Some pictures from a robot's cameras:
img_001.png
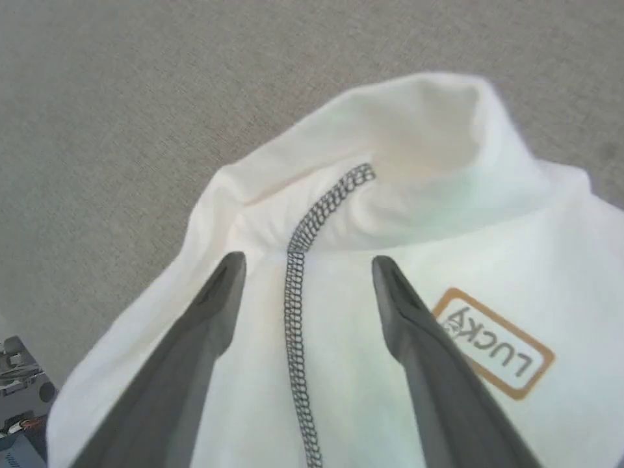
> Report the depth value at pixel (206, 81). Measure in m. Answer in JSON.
{"answer_m": 0.182}
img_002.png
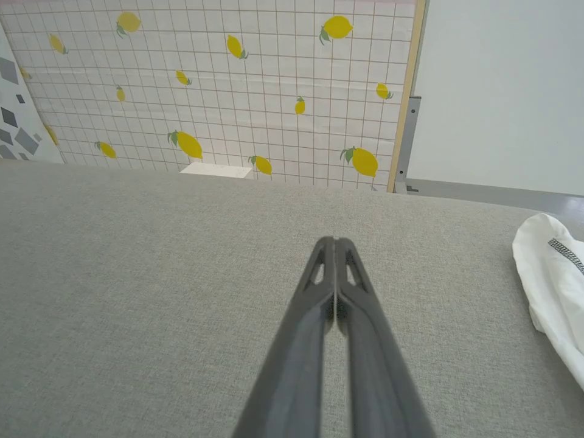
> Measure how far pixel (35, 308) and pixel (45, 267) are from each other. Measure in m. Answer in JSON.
{"answer_m": 0.056}
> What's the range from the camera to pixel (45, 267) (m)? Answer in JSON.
{"answer_m": 0.319}
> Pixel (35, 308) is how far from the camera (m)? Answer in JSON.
{"answer_m": 0.277}
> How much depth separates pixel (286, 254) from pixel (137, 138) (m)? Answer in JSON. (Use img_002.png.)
{"answer_m": 0.783}
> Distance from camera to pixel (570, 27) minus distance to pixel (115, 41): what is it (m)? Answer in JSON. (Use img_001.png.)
{"answer_m": -0.045}
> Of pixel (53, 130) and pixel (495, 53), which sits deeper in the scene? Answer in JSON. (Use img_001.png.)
{"answer": "pixel (53, 130)"}
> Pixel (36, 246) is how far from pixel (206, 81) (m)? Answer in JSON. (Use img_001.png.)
{"answer_m": 0.143}
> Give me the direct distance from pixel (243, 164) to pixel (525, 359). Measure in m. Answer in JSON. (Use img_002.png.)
{"answer_m": 0.948}
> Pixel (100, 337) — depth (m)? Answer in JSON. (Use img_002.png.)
{"answer_m": 0.250}
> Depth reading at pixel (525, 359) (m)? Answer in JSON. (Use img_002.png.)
{"answer_m": 0.209}
